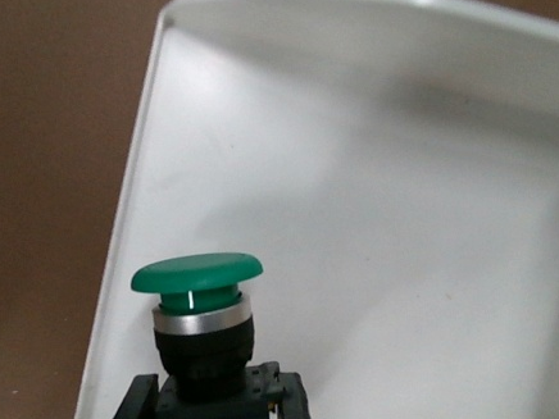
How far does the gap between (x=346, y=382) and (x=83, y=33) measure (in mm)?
220

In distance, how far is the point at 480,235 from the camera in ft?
0.695

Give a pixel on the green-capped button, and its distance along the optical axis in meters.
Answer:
(198,276), 0.134 meters

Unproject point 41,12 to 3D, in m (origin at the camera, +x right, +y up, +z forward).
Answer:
(-0.127, 0.106, 0.258)

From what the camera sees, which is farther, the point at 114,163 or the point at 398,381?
the point at 114,163

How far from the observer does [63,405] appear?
267 mm

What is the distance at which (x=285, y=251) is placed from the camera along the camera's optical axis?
0.199 meters

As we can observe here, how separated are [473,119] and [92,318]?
0.704 feet

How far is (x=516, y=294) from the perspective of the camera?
21.6 centimetres

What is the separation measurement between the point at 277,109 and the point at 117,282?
0.090 meters

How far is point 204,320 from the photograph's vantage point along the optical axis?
133mm

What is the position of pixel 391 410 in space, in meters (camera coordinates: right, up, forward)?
(0.047, -0.085, 0.211)

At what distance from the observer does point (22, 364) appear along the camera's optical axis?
0.263 metres

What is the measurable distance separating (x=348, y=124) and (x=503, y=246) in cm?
8.4

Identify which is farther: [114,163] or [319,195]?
[114,163]

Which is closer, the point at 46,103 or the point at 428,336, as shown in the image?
the point at 428,336

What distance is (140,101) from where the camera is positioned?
26.7cm

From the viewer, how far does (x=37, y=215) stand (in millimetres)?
261
